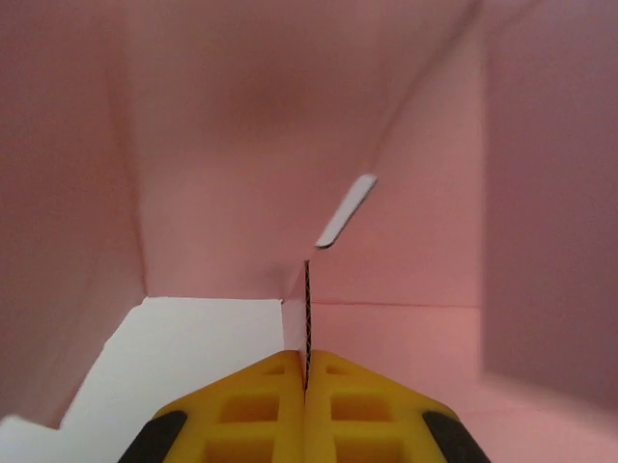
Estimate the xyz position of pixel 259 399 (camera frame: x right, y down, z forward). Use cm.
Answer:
(-0.9, 3.2, 7.1)

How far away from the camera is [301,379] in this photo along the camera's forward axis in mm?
76

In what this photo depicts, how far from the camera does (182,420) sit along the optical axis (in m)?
0.061

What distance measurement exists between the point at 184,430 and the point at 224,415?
0.40 inches

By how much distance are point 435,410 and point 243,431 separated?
1.27 inches

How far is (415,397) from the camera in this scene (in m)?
0.068

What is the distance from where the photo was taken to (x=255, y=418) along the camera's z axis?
72mm

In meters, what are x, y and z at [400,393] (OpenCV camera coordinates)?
(0.018, 0.030, 0.070)

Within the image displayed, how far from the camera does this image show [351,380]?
0.245 ft

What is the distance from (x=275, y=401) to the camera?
70mm

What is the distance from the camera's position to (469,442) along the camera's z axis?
0.056 metres

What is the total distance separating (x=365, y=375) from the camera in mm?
77

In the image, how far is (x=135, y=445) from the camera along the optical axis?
5.5 centimetres

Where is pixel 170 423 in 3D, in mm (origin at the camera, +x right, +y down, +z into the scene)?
(-21, 30, 59)
